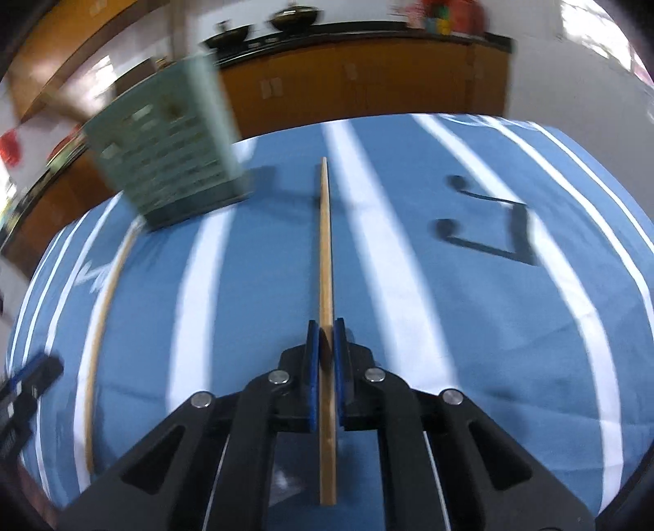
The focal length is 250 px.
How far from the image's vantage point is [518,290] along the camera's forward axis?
0.13 m

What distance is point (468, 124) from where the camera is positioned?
28.7cm

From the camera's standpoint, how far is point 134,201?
0.19 meters

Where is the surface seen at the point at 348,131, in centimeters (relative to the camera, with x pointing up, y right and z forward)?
(17.4, 2.9, 29.2)

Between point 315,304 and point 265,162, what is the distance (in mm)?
198

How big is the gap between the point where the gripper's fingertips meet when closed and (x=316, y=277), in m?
0.04

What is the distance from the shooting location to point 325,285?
0.488 ft

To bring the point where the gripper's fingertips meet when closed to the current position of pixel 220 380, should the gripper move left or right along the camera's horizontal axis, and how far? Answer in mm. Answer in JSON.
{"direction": "left", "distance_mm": 62}

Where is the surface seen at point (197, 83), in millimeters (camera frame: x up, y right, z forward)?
(132, -93, 128)

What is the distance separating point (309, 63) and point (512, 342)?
134.0 centimetres

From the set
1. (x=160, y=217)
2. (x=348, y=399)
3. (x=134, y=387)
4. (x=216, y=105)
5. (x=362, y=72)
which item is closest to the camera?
(x=348, y=399)

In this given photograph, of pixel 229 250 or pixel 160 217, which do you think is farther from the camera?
pixel 160 217

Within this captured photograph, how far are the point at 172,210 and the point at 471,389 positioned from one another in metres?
0.28

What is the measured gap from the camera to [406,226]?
175 mm

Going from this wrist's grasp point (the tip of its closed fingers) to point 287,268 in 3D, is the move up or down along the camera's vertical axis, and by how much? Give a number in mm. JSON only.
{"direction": "up", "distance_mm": 35}

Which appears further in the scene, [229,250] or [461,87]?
[461,87]

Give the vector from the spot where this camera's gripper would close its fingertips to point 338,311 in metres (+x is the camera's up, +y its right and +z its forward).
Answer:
(0.011, 0.006, 0.014)

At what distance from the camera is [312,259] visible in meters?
0.17

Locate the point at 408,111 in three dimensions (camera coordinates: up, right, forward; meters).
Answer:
(0.900, 0.479, 1.200)

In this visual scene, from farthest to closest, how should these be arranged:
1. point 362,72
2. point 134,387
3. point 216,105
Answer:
1. point 362,72
2. point 216,105
3. point 134,387

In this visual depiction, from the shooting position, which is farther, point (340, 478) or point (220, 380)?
point (220, 380)

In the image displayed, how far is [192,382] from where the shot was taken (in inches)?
4.94

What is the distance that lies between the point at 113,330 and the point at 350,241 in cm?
21.7

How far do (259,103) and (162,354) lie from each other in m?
1.30

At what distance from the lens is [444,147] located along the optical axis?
245 millimetres

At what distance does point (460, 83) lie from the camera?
104.5 centimetres

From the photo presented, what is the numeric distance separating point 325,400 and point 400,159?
0.23m
